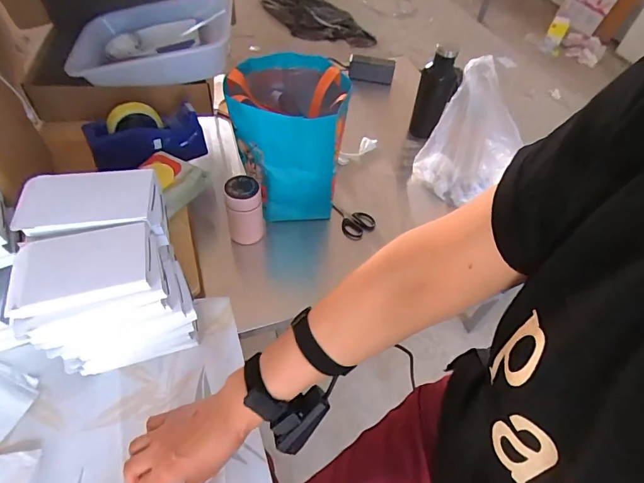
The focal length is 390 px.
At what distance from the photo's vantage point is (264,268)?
0.823m

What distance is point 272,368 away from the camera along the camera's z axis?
402mm

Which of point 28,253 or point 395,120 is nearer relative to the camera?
point 28,253

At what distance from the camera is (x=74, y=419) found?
506mm

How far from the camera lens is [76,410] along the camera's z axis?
0.512 m

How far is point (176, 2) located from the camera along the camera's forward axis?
3.331ft

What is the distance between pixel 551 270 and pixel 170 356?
496 mm

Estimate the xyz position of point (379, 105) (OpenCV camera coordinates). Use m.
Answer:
(0.188, -0.443, 1.288)

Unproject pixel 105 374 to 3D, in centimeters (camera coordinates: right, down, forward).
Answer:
(-29.6, 18.2, 54.0)

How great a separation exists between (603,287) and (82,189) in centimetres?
57.6

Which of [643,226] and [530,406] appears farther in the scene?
[530,406]

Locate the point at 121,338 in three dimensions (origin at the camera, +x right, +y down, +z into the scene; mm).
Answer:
(-249, 120, 489)

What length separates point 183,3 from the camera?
3.353 feet

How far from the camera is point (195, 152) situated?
2.700 ft

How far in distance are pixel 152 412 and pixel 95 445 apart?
0.070 meters

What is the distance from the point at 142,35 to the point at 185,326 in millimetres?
751

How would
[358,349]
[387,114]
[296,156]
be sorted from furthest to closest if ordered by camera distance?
[387,114] > [296,156] > [358,349]

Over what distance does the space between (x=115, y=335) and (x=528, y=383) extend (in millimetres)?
444

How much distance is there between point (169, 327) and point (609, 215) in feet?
1.594

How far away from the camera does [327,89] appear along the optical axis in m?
0.718

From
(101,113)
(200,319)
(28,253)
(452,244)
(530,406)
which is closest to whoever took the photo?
(530,406)

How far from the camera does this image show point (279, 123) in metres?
0.633

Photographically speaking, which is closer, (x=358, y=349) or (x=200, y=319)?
(x=358, y=349)
